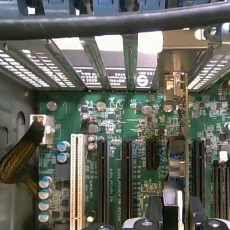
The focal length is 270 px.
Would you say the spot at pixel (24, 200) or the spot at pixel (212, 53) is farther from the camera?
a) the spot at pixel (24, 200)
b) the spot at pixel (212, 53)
a)

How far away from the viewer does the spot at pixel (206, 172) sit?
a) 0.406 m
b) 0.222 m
b)

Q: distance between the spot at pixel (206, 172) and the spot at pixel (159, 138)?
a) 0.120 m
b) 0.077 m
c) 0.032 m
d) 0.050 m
d)

